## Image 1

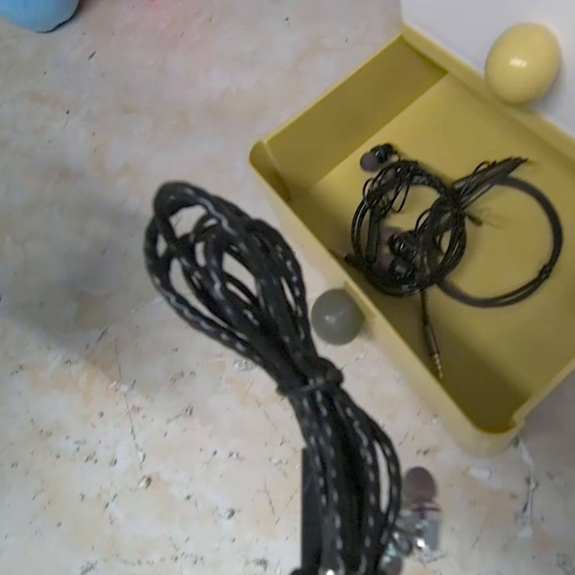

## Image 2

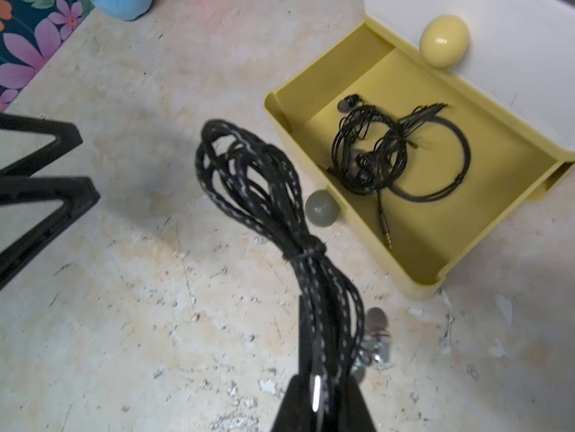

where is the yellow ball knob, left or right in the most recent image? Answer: right
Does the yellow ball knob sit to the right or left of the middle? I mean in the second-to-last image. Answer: right
